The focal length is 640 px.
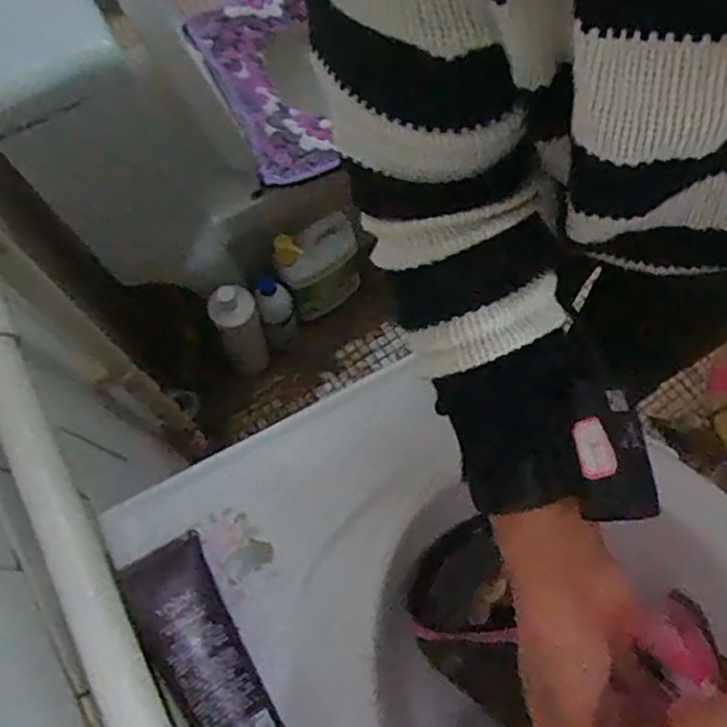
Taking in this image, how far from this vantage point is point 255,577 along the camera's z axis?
463mm

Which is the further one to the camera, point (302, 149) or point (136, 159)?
point (302, 149)

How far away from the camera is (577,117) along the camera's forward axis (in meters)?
0.23

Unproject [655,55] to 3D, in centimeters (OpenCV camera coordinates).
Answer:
(9.6, -10.1, 20.3)

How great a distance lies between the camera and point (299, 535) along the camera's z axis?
481 millimetres

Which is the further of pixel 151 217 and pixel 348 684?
pixel 151 217

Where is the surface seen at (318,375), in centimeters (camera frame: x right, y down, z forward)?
(-8.6, 2.4, 126.5)

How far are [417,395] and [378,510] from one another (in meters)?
0.10

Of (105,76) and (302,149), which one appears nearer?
(105,76)

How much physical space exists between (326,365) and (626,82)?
1.07 metres

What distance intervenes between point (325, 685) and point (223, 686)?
0.240ft

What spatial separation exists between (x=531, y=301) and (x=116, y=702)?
0.28 metres

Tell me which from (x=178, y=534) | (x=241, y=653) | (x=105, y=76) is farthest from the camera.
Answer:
(x=105, y=76)

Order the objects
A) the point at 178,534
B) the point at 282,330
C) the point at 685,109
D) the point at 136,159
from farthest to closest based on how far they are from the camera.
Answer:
1. the point at 282,330
2. the point at 136,159
3. the point at 178,534
4. the point at 685,109

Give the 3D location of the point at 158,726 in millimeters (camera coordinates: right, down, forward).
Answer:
(-99, 175, 318)

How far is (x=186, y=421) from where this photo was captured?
1001 mm

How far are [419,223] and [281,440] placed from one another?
25.1 cm

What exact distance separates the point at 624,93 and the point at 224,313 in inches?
33.81

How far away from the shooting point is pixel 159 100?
77.5 cm

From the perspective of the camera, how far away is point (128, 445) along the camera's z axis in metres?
0.86

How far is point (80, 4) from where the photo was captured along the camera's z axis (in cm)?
74.8

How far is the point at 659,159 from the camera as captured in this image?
226 mm

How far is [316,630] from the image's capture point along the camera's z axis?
44.8 cm
